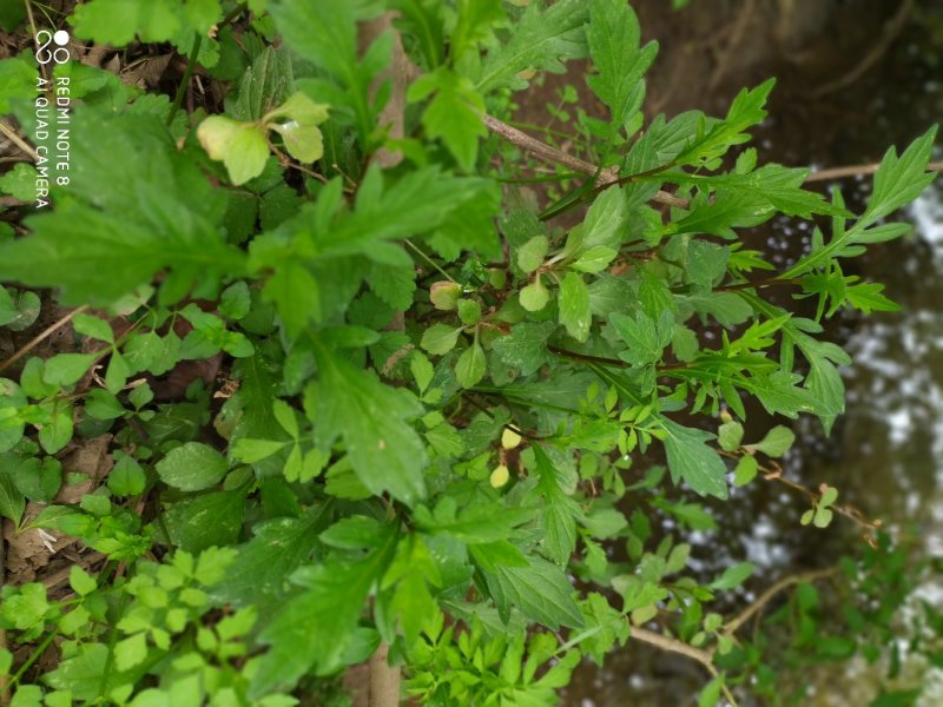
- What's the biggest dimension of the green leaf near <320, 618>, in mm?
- 86 millimeters
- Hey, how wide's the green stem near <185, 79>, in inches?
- 0.1 inches
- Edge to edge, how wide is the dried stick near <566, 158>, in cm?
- 0.6 centimeters
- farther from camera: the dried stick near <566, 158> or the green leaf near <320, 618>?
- the dried stick
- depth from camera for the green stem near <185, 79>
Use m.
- 0.428 meters
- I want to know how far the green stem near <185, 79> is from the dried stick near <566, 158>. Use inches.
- 7.8 inches
